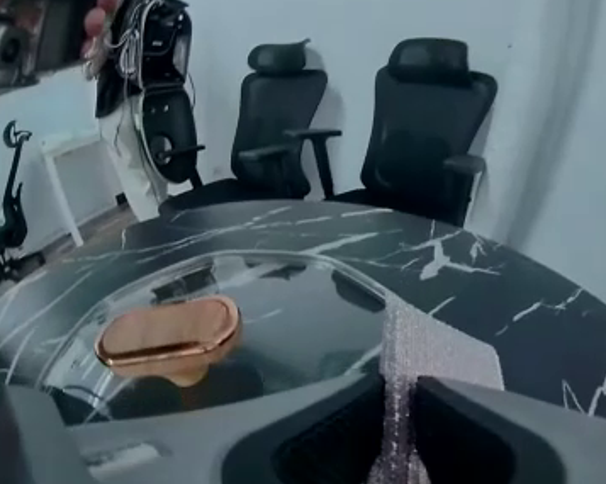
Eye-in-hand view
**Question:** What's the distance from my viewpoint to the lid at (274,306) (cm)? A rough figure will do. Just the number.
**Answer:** 23

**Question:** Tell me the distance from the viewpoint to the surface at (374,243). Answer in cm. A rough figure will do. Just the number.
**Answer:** 30

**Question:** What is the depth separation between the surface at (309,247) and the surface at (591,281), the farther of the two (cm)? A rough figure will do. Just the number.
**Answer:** 14

